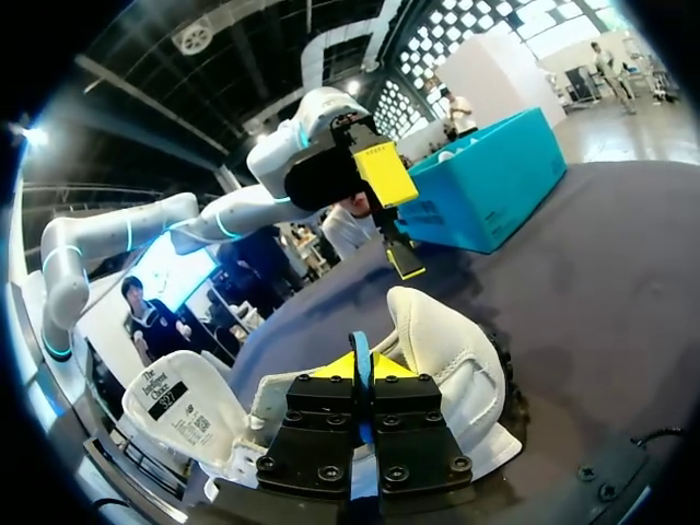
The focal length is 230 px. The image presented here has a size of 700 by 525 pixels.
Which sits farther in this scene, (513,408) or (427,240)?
(427,240)

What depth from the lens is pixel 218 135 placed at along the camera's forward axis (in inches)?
170.79

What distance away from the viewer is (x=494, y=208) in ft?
0.860

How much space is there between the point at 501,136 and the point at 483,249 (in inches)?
6.71

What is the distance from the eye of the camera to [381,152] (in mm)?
126

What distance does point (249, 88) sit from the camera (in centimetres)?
358.1

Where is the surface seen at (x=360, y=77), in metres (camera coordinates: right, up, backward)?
(-0.149, 5.704, -5.101)

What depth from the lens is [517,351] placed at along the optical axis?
0.146 meters

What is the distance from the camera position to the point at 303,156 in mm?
202

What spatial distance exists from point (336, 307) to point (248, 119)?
6.540 meters

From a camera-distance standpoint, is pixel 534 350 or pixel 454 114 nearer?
pixel 534 350

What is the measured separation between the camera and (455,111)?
2.925m

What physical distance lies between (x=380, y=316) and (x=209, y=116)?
5984 millimetres

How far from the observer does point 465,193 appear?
0.252 metres

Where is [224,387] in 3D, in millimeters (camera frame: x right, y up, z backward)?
(-94, -80, -118)

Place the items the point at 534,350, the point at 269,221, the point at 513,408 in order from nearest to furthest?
the point at 513,408 → the point at 534,350 → the point at 269,221

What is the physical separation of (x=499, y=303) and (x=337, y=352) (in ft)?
0.763

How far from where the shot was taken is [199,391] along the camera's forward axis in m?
0.108

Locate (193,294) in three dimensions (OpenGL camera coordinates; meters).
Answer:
(-1.576, -0.237, -1.670)

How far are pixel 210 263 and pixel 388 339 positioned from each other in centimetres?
204.9

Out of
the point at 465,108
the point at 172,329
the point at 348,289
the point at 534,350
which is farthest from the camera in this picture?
the point at 465,108

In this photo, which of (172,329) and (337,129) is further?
(172,329)
